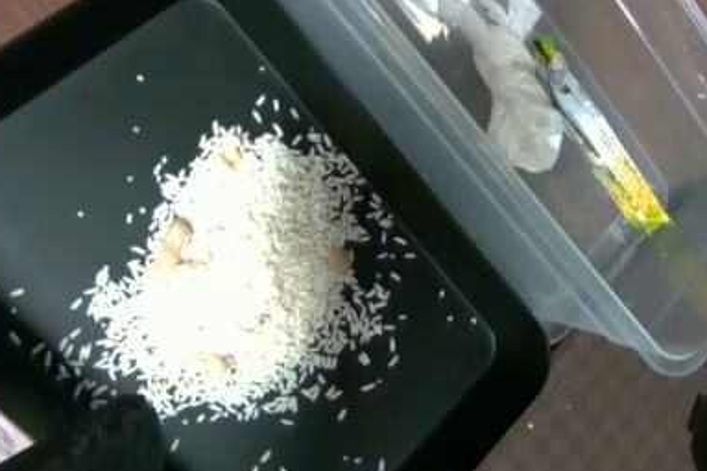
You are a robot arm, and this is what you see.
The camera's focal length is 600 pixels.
How far is the black tray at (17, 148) beyond where the jaws currently end, along the gripper axis (cm)? A rough figure will do. Format: JSON
Answer:
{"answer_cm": 17}
lateral delta fingertips to the black tray
Measure in cm. A rough figure will do. Format: JSON Use signs: + is right.
Answer:
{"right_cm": -17}
